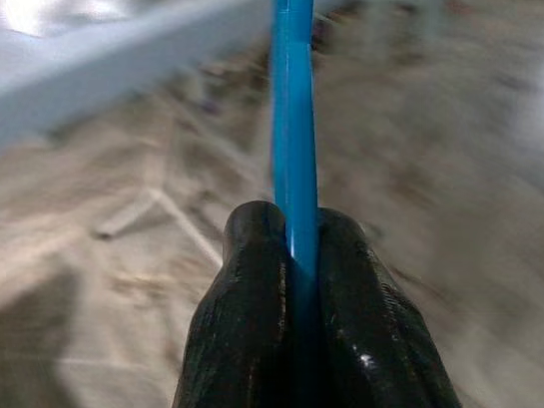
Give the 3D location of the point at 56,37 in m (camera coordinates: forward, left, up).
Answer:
(0.363, 0.196, 0.152)

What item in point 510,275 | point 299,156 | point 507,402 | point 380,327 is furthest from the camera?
point 510,275

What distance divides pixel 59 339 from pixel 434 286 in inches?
36.13

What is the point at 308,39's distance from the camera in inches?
4.28

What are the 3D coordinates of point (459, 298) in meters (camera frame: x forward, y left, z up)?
(0.945, -0.436, -0.221)

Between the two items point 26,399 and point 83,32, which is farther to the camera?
point 26,399

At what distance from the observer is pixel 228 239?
8.1 cm

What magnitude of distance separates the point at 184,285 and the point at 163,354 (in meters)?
0.187

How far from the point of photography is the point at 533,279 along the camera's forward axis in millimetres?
962

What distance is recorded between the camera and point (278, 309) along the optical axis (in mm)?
62

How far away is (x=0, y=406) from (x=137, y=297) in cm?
35.8

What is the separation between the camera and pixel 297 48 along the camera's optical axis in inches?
4.20

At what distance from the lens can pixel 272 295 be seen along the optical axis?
0.208ft

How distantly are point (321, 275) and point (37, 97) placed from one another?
31.4 centimetres

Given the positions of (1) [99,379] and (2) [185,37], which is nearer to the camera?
(2) [185,37]

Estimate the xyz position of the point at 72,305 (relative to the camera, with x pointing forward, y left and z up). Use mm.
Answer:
(1045, 520, -266)

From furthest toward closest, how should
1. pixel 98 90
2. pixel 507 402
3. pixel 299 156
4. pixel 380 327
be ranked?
pixel 507 402
pixel 98 90
pixel 299 156
pixel 380 327

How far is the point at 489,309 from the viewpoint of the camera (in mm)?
923

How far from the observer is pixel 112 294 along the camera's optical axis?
1059 millimetres

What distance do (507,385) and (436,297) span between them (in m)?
0.216

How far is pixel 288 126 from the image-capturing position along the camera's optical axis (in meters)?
0.095

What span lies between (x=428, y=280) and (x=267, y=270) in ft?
3.309

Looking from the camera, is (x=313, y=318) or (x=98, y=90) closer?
(x=313, y=318)
